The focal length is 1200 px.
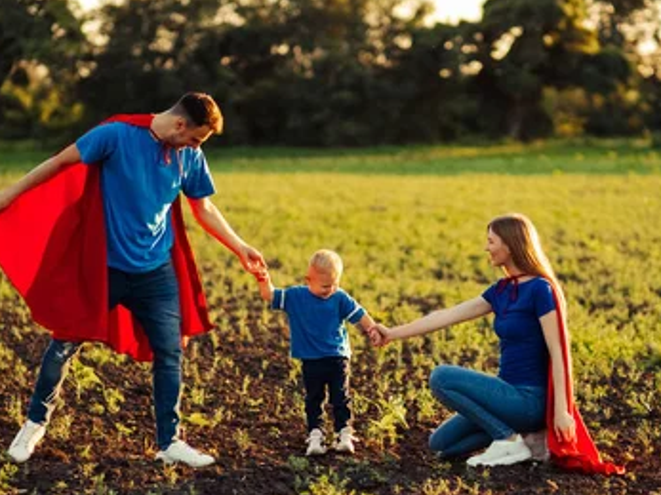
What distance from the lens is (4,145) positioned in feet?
157

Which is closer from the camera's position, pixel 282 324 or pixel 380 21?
pixel 282 324

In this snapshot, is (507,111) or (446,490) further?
(507,111)

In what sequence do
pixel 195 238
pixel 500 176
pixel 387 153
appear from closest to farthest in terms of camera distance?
pixel 195 238, pixel 500 176, pixel 387 153

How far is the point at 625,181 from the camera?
28.4 metres

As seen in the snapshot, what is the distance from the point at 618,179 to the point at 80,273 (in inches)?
934

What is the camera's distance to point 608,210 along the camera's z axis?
21.9 metres

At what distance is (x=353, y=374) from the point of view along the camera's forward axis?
31.7 ft

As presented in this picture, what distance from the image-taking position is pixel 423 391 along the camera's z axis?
897cm

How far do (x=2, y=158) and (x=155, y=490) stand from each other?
115ft

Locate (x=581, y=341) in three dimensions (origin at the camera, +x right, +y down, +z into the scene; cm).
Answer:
(227, 85, 1074)

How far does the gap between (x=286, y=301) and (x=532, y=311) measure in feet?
4.76

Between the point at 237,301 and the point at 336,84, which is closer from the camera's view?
the point at 237,301

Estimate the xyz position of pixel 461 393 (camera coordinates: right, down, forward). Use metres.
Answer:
(0.79, 0.87, 7.13)

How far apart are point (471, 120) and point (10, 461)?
48120 millimetres

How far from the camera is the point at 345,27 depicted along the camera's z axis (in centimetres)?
5666

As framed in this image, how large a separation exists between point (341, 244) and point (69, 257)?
11.0 metres

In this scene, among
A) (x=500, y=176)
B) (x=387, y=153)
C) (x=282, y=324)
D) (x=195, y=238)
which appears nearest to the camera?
(x=282, y=324)

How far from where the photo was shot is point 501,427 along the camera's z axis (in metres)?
7.03

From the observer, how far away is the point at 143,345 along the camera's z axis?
7135 mm

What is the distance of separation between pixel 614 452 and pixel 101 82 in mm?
45804

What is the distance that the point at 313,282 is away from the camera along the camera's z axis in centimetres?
705

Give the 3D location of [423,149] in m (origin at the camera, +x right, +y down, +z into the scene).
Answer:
(3.69, -3.87, 47.33)
